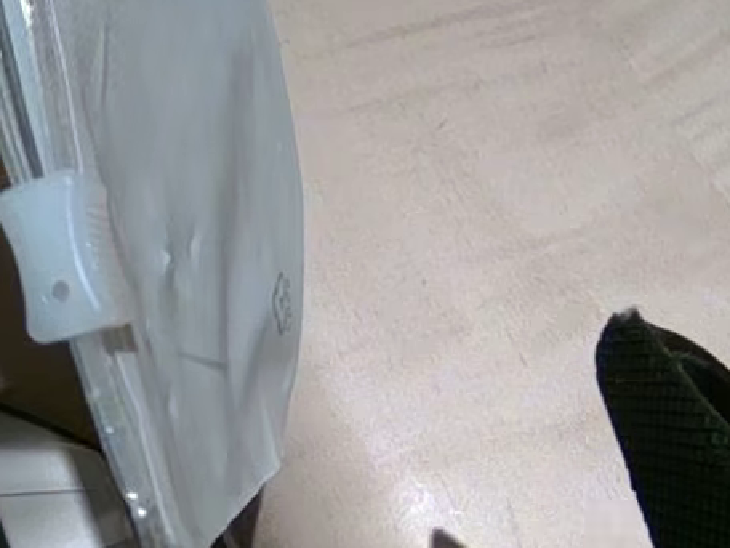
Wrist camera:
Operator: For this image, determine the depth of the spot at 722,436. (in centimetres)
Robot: roughly 10.2 centimetres
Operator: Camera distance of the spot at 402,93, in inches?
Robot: roughly 10.6 inches
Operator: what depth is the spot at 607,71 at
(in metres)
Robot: roughly 0.278 metres
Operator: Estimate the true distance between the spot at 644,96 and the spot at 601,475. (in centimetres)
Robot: roughly 9.7 centimetres
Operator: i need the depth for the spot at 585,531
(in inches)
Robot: roughly 9.0 inches
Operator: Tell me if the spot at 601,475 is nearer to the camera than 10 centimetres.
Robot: no
